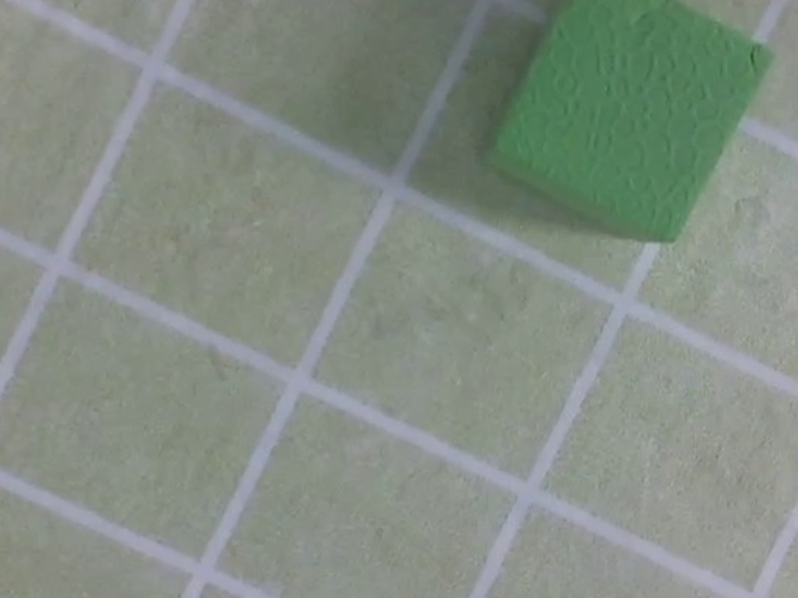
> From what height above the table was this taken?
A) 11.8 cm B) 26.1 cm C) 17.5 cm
B) 26.1 cm
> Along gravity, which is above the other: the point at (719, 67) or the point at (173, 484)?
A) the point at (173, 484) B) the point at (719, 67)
B) the point at (719, 67)
